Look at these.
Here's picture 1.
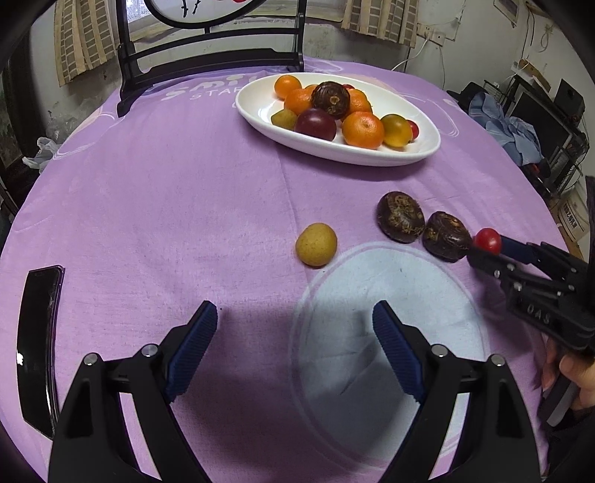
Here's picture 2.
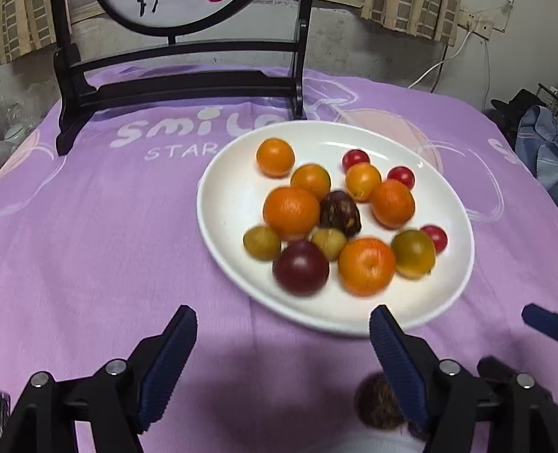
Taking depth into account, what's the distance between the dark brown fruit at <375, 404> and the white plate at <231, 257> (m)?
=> 0.143
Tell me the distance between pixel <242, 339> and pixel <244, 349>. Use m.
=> 0.008
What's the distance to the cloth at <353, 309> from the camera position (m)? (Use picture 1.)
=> 0.135
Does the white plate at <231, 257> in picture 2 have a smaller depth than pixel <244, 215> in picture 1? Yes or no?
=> no
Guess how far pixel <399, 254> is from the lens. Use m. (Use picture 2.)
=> 0.211
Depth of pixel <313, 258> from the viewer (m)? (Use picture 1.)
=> 0.138
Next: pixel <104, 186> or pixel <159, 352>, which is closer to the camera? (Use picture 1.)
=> pixel <159, 352>
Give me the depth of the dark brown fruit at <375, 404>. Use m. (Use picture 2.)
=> 0.147
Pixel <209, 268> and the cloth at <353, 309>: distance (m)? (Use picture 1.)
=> 0.096
